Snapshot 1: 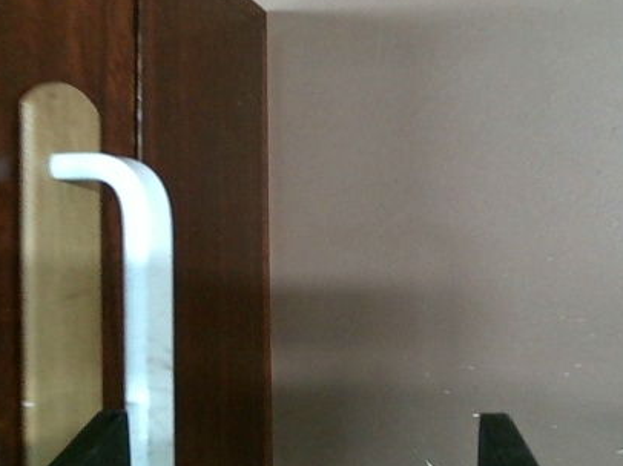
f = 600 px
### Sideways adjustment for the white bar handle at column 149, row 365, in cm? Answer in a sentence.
The TCP must translate sideways to align with the white bar handle at column 149, row 365, by 4.4 cm to the left.

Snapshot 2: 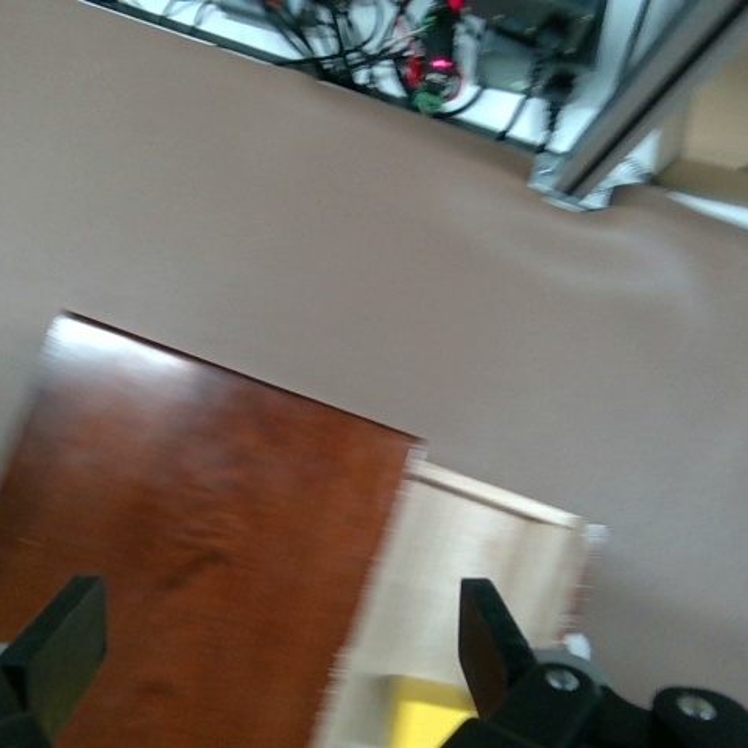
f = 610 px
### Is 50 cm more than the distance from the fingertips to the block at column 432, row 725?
Yes.

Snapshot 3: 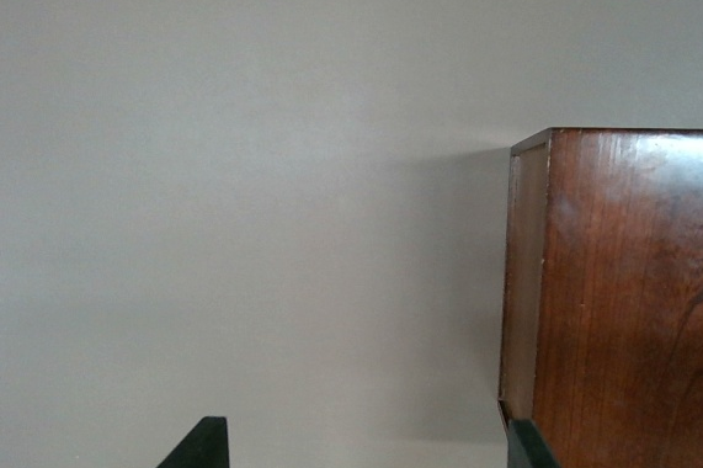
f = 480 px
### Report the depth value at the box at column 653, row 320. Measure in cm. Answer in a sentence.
The box at column 653, row 320 appears at a camera distance of 41.6 cm.

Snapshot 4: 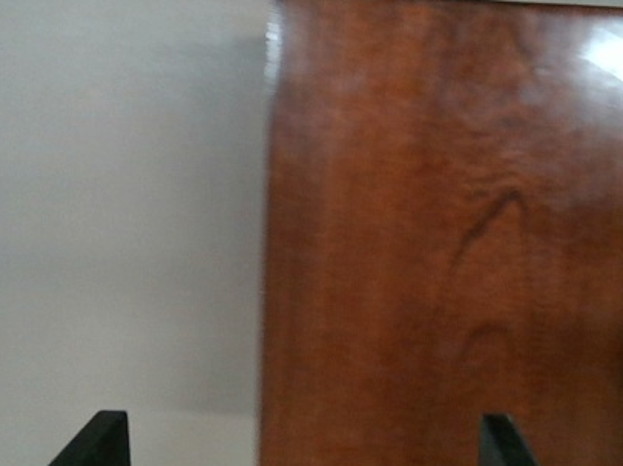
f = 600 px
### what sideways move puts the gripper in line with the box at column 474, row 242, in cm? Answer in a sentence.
The arm's lateral step to align the jaws with the box at column 474, row 242 is 9.6 cm to the right.

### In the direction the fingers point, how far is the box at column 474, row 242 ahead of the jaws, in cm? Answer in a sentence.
The forward distance from the fingertips along the tool axis to the box at column 474, row 242 is 22.1 cm.

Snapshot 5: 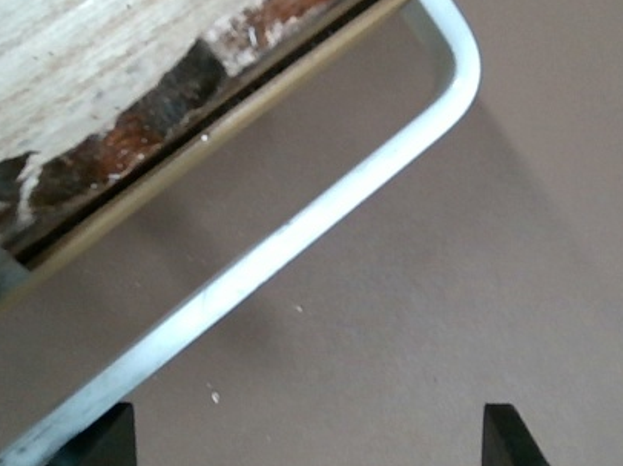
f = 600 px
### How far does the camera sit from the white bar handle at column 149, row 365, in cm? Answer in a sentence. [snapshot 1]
The range from the camera to the white bar handle at column 149, row 365 is 16.8 cm.

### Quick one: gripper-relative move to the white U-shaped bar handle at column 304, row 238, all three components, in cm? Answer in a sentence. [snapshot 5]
Expressed in the hand's own frame, the displacement to the white U-shaped bar handle at column 304, row 238 is 0.2 cm to the right, 6.1 cm up and 2.7 cm back.

